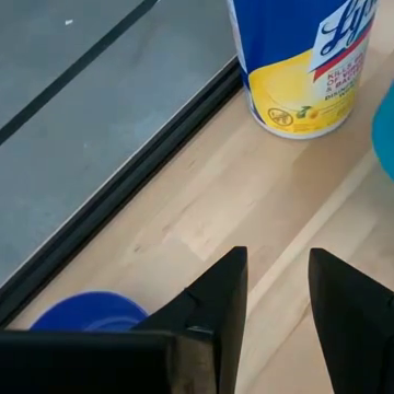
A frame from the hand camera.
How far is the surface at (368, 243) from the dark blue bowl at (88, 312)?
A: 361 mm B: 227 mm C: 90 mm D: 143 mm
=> B
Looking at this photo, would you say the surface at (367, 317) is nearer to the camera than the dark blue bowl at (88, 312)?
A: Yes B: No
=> A
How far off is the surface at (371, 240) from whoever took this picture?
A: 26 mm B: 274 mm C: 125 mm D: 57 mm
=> B
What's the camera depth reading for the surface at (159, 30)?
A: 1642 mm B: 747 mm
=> A
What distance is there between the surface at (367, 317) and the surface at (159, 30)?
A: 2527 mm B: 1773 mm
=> B
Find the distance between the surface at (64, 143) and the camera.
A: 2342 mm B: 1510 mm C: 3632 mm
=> B
